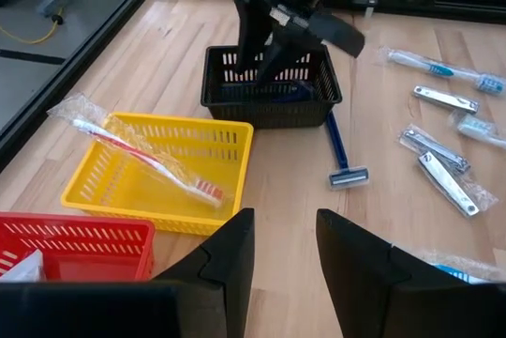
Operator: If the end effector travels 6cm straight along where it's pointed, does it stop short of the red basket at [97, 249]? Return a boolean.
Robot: True
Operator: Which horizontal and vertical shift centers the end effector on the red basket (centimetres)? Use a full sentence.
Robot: The planar move that aligns the end effector with the red basket is 15.6cm to the left and 10.2cm down.
